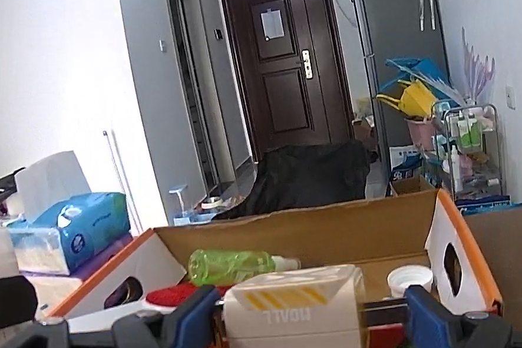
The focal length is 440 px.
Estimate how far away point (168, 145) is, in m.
2.955
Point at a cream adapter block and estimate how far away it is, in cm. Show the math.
Position in the image: (297, 328)
Opposite edges: (226, 335), (363, 319)
Size in pixels = √((363 − 226)² + (335 − 319)²) = 138 px
Physical size ≈ 3.9 cm
Distance = focal length × physical size ÷ size in pixels = 440 × 3.9 ÷ 138 = 12.4 cm
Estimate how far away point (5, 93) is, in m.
2.598
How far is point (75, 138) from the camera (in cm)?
263.3
